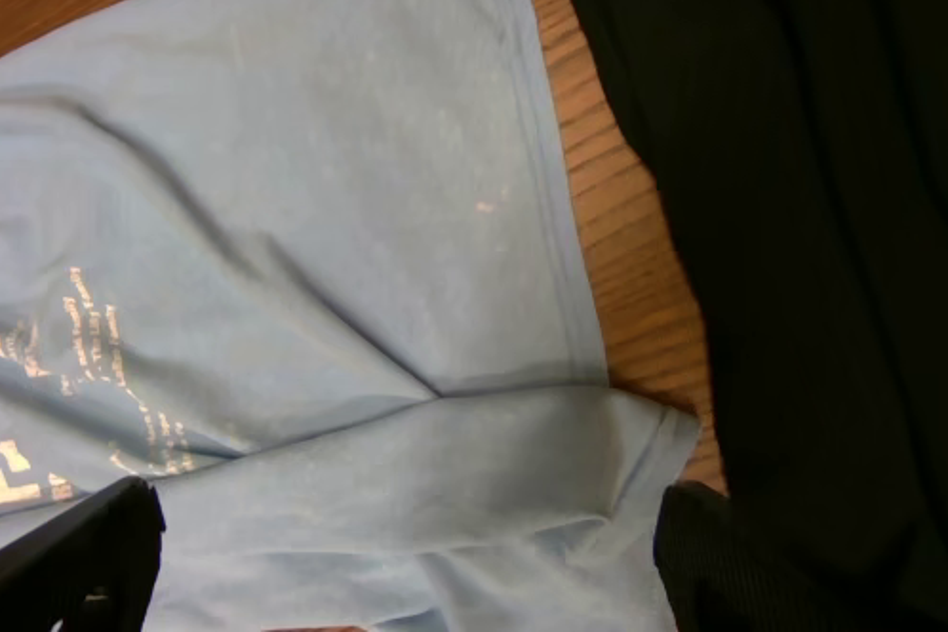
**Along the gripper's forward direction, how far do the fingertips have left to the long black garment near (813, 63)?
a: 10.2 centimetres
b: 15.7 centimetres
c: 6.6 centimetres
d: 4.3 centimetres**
b

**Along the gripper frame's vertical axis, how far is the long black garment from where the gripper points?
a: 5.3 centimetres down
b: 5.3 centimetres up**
b

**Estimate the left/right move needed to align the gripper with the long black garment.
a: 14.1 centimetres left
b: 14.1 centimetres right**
b

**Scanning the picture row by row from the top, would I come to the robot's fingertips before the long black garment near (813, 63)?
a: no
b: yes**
a

